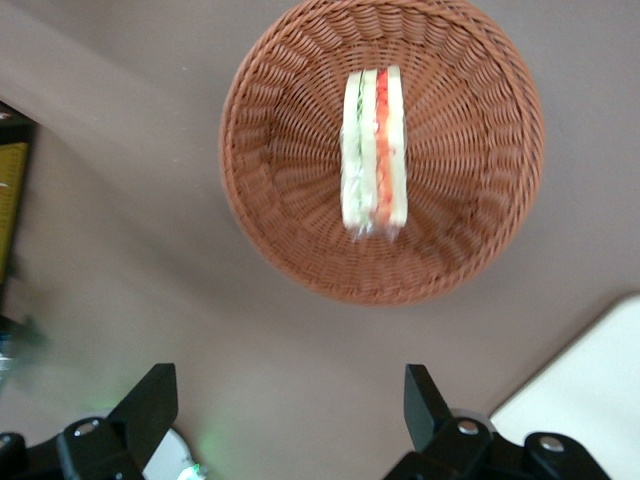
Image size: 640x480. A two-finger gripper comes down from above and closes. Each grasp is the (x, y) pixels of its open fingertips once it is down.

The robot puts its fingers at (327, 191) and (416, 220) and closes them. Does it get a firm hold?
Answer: Yes

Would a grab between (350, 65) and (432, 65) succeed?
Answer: No

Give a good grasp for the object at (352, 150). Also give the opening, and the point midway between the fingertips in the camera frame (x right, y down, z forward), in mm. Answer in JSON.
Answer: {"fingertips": [[322, 198], [432, 180]], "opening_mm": 90, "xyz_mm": [42, -45, 313]}

